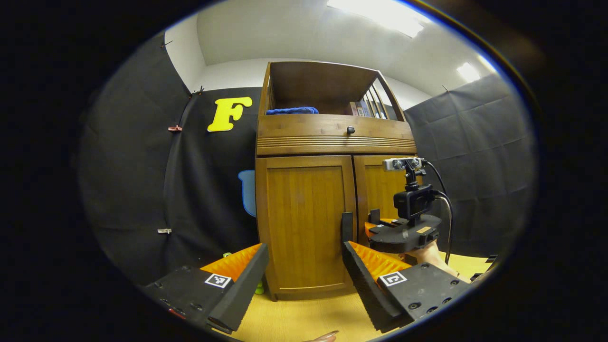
**Question:** Camera-wise, the dark upright handle at pixel (347, 226) or the spot at (251, 243), which is closer?
**Answer:** the dark upright handle at pixel (347, 226)

**Question:** Camera-wise, the shoe cabinet at pixel (332, 142) or the spot at (180, 187), which is closer?
**Answer:** the shoe cabinet at pixel (332, 142)

**Question:** Camera-wise, the blue cloth at pixel (291, 110) or the small round knob at pixel (350, 129), which is closer?
**Answer:** the small round knob

**Question:** Camera-wise, the spot at (341, 165) or the spot at (280, 63), which is closer?
**Answer:** the spot at (341, 165)

**Question:** Camera-wise, the spot at (196, 113) or the spot at (340, 160), which is closer?
**Answer:** the spot at (340, 160)

**Question:** From the camera, how far is the spot at (265, 195)? Report lengths in millimeters.
**Answer:** about 393 millimeters

**Question:** Measure the straight-line distance from the shoe cabinet at pixel (332, 142) to the blue cloth at pixel (291, 110). Report lengths in millimeters.
**Answer:** about 204 millimeters

**Question:** how far is it the dark upright handle at pixel (347, 226) to the small round knob at pixel (350, 129)
Report lengths in millimeters.
**Answer:** about 316 millimeters

